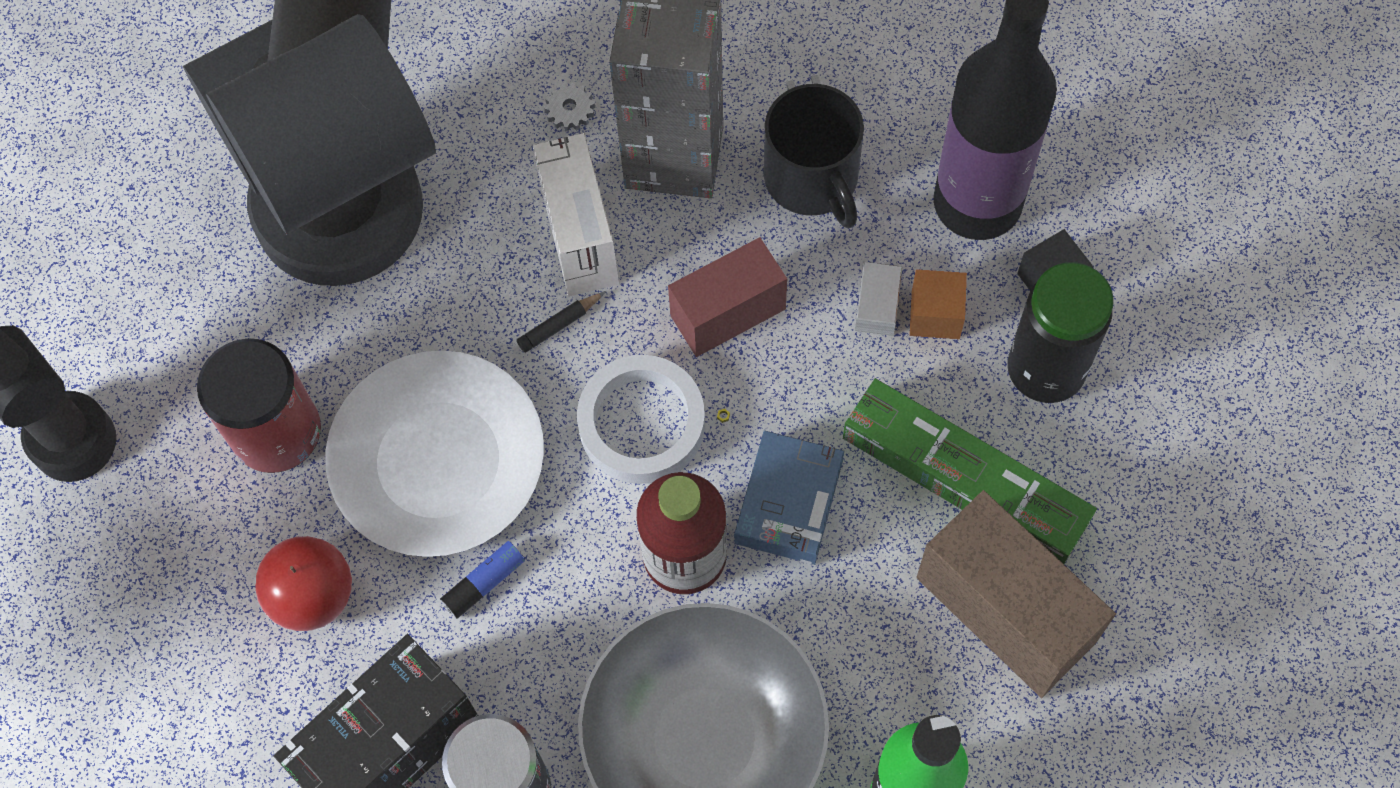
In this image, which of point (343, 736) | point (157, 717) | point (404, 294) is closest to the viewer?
point (343, 736)

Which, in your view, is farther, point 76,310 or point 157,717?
point 76,310

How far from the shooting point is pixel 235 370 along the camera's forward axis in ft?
4.817

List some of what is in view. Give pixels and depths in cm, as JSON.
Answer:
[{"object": "battery", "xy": [482, 579], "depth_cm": 149.6}, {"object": "plate", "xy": [434, 453], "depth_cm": 155.3}]

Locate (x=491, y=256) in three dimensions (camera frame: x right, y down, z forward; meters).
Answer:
(-0.175, -0.116, 1.621)

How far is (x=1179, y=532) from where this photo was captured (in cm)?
152.1

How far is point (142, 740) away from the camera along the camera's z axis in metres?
1.476

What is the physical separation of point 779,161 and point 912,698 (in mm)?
443

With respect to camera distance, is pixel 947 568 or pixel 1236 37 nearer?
pixel 947 568

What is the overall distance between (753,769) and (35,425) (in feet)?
1.989

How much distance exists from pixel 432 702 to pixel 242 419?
0.857 feet

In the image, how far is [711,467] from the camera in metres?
1.548

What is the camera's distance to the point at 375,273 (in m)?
1.610

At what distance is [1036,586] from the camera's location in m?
1.413

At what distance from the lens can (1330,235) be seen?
5.292 ft

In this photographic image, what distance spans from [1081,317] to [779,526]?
0.923 ft

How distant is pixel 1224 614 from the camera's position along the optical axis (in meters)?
1.495

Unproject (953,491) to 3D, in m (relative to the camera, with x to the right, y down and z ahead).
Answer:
(0.198, 0.076, 1.507)
